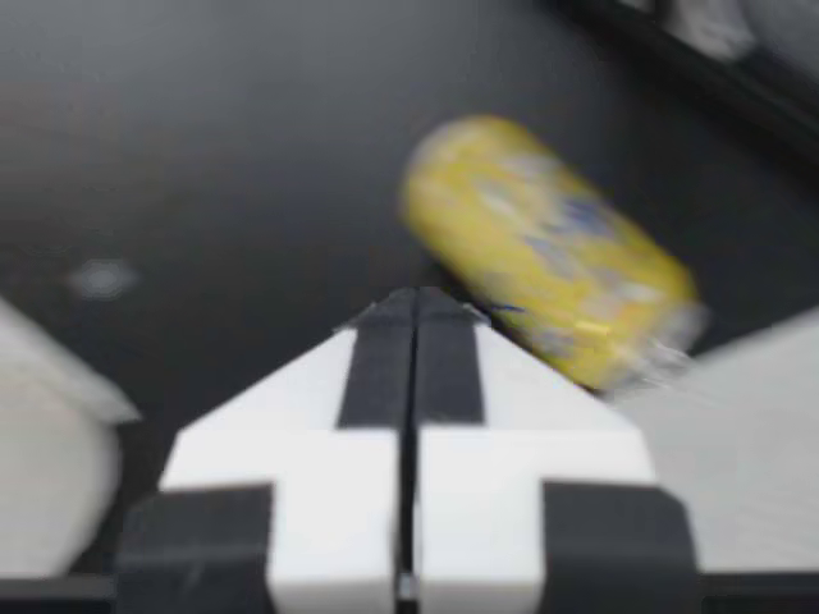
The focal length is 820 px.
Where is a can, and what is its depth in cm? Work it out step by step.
Position in the image: (550, 250)
Endpoints: (493, 319), (600, 196)
Size in pixels = √((600 - 493)² + (319 - 196)²) = 163 px
True size ≈ 6.7 cm
Depth = focal length × true size / size in pixels = 820 × 6.7 / 163 = 33.7 cm
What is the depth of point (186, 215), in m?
0.406
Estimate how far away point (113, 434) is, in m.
0.346
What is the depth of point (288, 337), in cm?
36.7
